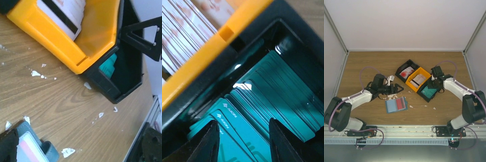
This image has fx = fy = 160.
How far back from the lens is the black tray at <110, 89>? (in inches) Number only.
11.1
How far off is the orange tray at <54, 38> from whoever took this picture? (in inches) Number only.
7.3
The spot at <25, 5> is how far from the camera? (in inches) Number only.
5.9
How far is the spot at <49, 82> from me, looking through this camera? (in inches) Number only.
8.8
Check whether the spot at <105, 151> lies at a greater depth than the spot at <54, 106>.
Yes.
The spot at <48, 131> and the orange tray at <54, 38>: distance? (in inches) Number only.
4.7
